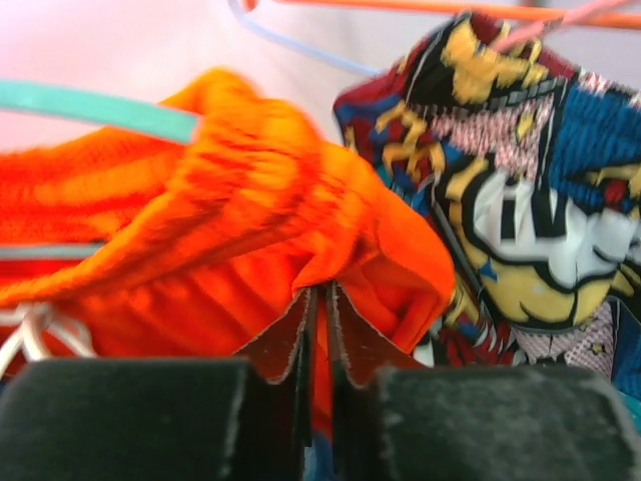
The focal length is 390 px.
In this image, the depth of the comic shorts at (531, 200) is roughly 6.6in.
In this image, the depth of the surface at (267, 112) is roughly 4.4in.
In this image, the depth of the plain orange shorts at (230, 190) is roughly 4.5in.
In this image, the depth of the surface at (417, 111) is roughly 6.9in.
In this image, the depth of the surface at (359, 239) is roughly 4.9in.
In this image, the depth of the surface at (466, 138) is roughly 6.7in.
